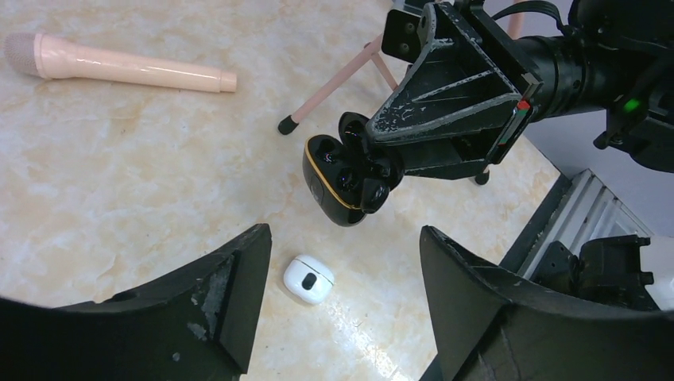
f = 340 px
Question: Checking: how far is the open black charging case near 330,186 from the spot at 110,211?
Answer: 29.6 centimeters

Question: Roughly how far is the spot at 312,43 from the spot at 478,326 in the actual scene?
Answer: 55.5 centimeters

Question: How far does the camera sit from the open black charging case near 330,186?
Answer: 17.7 centimeters

Question: Pick the nearer of the spot at 478,326 and the spot at 214,113.
Answer: the spot at 478,326

Question: Kindly provide the distance between the spot at 214,113 and the spot at 332,202.
Answer: 32.7 centimeters

